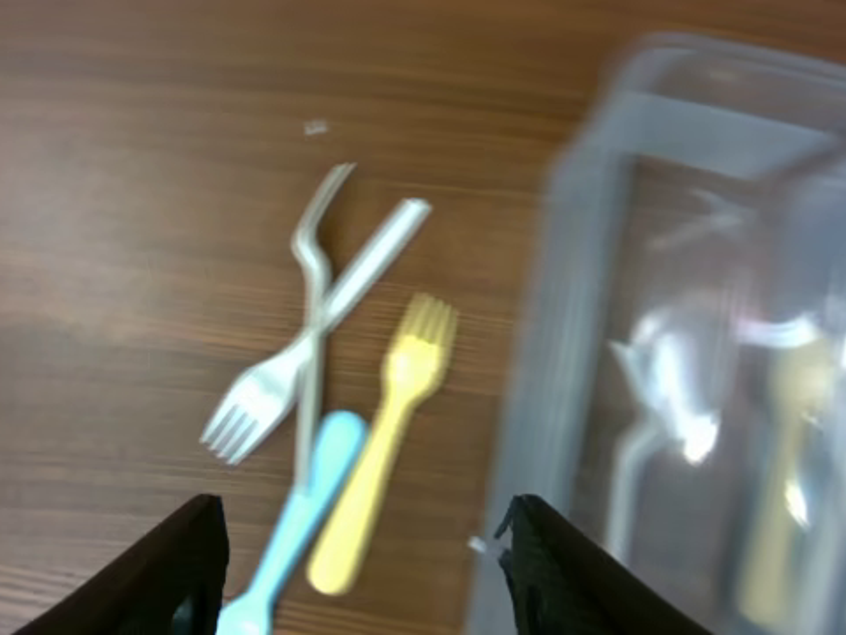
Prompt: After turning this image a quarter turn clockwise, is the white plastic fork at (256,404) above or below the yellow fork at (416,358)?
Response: above

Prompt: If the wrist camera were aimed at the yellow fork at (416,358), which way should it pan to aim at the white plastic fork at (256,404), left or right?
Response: left

